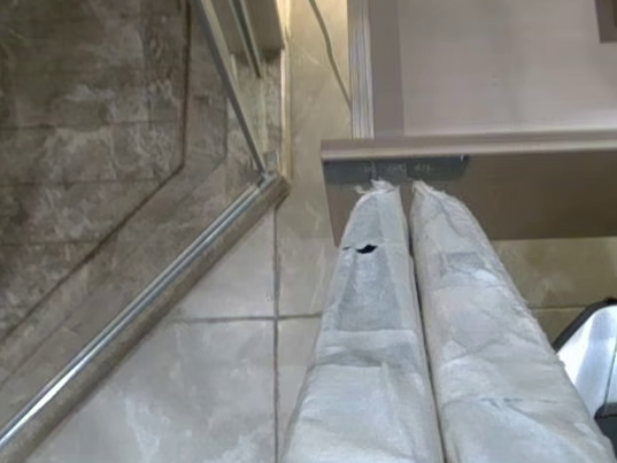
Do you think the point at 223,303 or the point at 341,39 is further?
the point at 341,39

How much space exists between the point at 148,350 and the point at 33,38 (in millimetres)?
443

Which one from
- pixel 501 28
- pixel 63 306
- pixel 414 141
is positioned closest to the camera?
pixel 414 141

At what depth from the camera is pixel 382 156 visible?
1.541 ft

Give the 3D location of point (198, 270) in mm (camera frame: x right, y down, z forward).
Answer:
(-132, 48, 877)

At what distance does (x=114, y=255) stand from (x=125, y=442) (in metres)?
0.219

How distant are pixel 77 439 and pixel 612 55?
70.4cm

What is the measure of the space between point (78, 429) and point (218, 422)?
0.160 m

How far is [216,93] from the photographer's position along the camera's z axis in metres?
0.952

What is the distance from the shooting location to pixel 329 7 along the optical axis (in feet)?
3.271

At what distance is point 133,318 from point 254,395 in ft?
0.539

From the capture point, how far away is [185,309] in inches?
34.76

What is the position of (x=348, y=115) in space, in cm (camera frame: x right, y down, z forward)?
(5.1, -14.9, 95.8)

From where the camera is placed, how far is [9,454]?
2.698 ft

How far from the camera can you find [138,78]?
0.958m

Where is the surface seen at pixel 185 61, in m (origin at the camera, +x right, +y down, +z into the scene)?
(-0.160, -0.219, 0.963)

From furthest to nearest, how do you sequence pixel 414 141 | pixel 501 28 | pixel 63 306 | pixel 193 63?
pixel 193 63
pixel 63 306
pixel 501 28
pixel 414 141

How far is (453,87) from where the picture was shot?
0.691m

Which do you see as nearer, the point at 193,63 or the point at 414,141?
the point at 414,141

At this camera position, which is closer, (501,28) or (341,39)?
(501,28)

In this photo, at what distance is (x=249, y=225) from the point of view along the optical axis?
0.909m

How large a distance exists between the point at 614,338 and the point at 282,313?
15.37 inches

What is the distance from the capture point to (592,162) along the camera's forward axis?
48.6 centimetres
